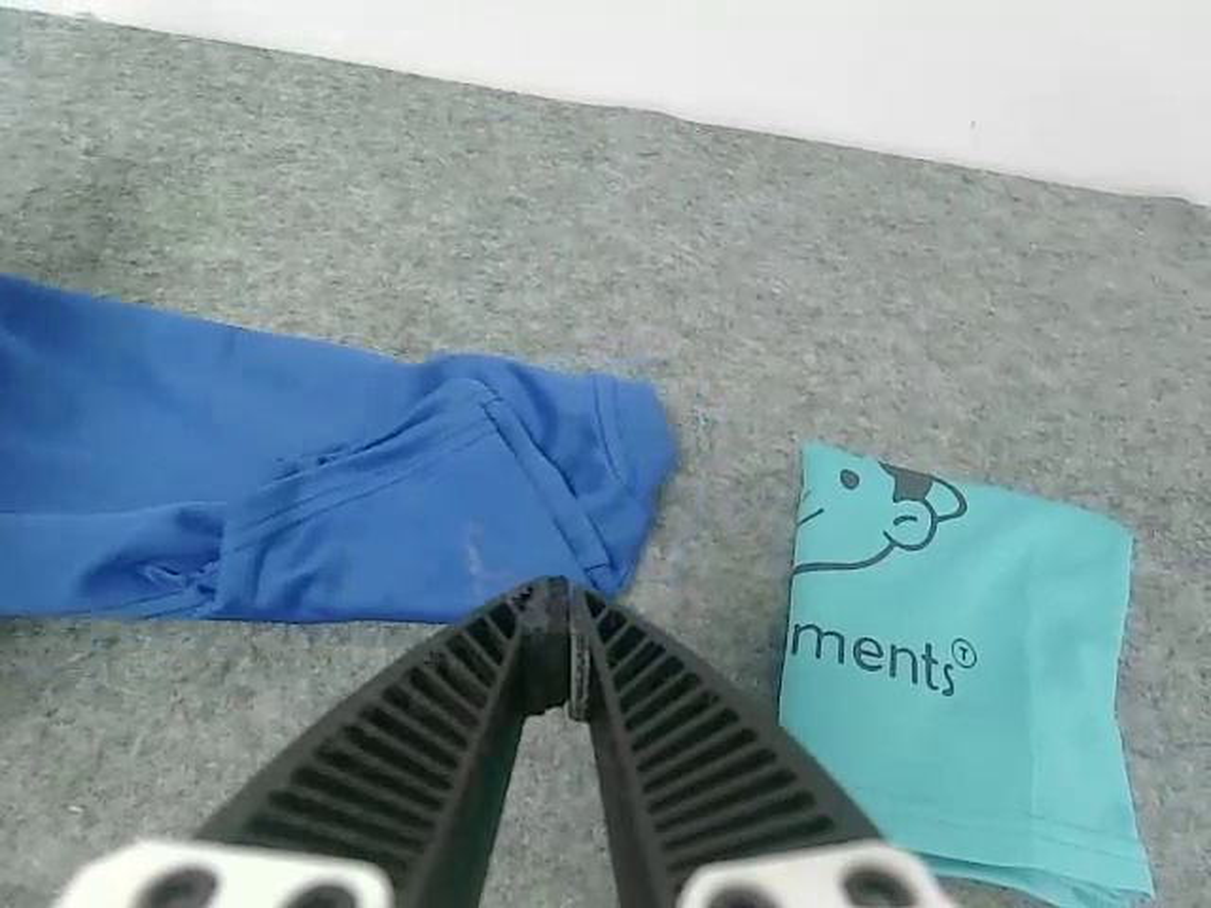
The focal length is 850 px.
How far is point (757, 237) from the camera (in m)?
0.48
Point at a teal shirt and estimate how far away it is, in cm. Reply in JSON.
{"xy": [960, 606], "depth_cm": 34.4}
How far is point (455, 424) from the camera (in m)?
0.35
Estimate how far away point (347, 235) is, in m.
0.42
